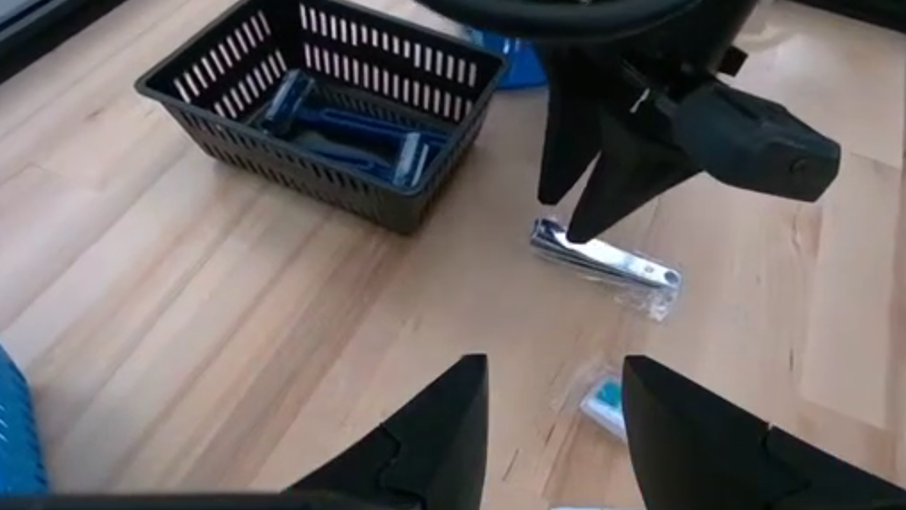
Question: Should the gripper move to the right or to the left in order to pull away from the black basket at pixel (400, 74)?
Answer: right

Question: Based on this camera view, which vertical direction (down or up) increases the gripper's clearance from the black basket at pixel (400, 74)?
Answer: down

